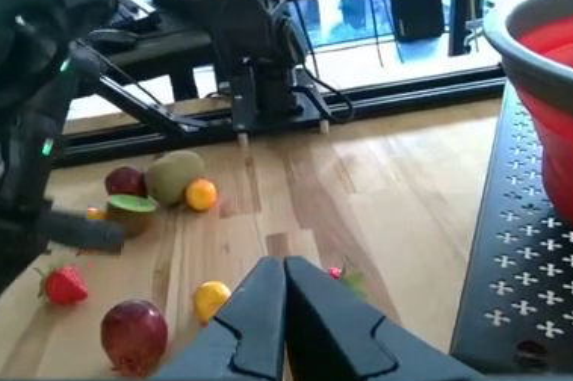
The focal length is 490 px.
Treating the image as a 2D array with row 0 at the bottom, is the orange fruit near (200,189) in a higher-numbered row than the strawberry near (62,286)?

Yes

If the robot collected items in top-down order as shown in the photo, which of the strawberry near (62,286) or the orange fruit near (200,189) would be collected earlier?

The orange fruit

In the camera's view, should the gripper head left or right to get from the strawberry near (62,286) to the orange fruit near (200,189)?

Right

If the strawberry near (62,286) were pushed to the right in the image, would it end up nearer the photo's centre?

Yes

